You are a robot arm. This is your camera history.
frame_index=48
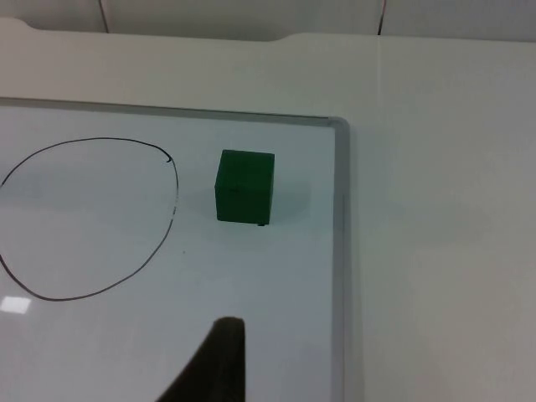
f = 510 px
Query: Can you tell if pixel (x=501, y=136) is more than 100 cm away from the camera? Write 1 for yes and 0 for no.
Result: 0
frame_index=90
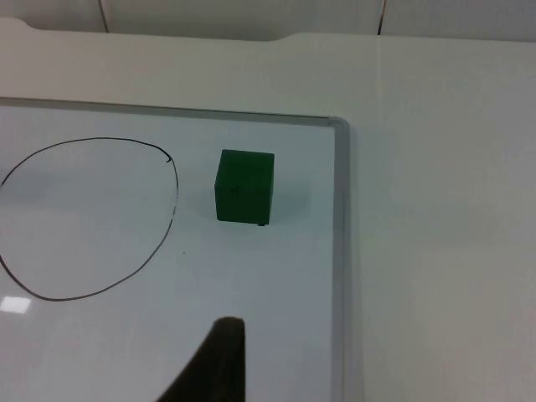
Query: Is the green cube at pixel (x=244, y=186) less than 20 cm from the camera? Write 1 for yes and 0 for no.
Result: 0
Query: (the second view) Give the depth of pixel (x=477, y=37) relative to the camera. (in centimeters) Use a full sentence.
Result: The distance between the lens and pixel (x=477, y=37) is 72.3 cm.
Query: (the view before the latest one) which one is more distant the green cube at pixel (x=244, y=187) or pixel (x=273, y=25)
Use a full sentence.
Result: Of the green cube at pixel (x=244, y=187) and pixel (x=273, y=25), the one sitting further away is pixel (x=273, y=25).
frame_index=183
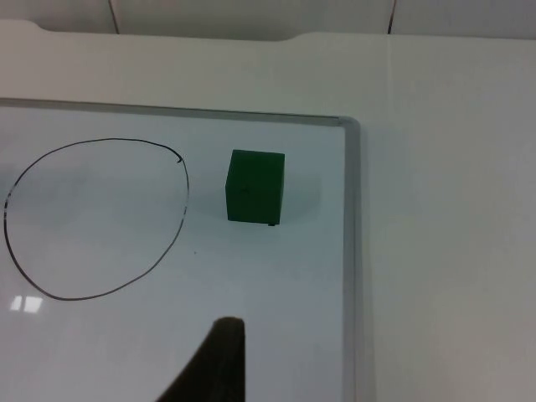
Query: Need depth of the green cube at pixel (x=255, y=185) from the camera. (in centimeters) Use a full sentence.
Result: In camera coordinates, the green cube at pixel (x=255, y=185) has a depth of 44.9 cm.
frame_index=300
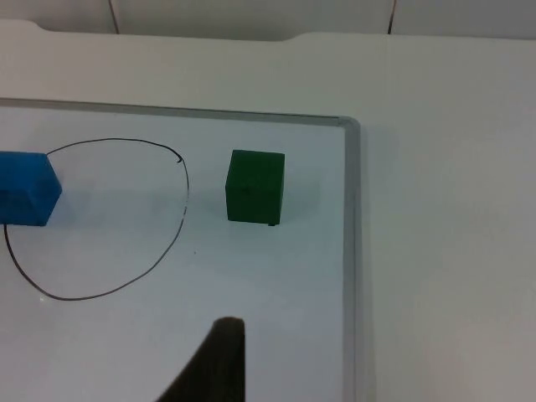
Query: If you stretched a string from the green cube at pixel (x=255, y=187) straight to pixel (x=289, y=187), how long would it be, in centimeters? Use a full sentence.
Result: The green cube at pixel (x=255, y=187) and pixel (x=289, y=187) sit about 7.8 cm from each other.
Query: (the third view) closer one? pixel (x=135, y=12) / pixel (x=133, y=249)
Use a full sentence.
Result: Comparing pixel (x=135, y=12) with pixel (x=133, y=249), the nearer to the camera is pixel (x=133, y=249).
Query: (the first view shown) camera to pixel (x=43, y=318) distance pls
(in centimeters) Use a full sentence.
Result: Pixel (x=43, y=318) appears at a camera distance of 41.8 cm.
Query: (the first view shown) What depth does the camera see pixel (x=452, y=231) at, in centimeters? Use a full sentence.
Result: Pixel (x=452, y=231) has a depth from the camera of 48.6 cm.
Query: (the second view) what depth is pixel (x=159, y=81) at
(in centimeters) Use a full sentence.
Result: The camera is separated from pixel (x=159, y=81) by 64.5 cm.
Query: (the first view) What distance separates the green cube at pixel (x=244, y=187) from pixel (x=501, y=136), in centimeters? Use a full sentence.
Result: In the real scene, the green cube at pixel (x=244, y=187) and pixel (x=501, y=136) are separated by 31.9 cm, point to point.
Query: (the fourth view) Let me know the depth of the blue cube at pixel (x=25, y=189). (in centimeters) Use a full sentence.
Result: In camera coordinates, the blue cube at pixel (x=25, y=189) has a depth of 44.5 cm.
